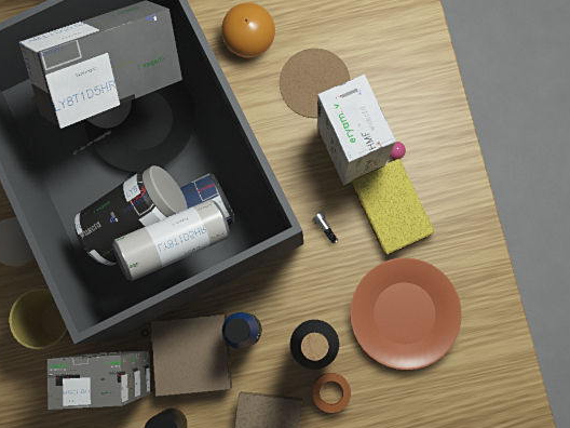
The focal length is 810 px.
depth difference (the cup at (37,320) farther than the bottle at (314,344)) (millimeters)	230
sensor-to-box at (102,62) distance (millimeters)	963
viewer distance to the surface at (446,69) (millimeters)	1163
